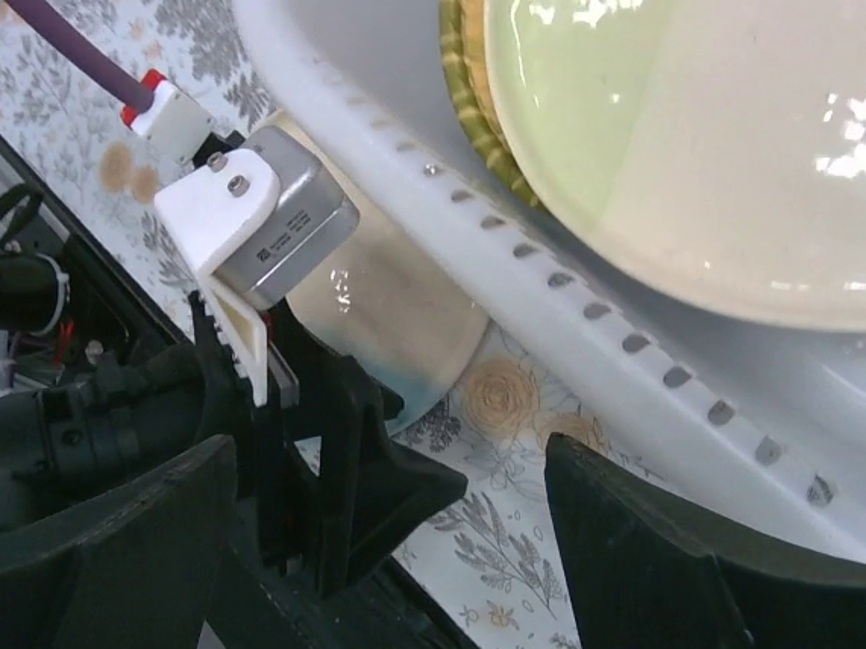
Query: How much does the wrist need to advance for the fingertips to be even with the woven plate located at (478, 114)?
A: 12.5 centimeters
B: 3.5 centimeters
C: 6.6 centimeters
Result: A
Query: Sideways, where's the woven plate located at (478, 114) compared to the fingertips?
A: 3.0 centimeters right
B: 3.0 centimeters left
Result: A
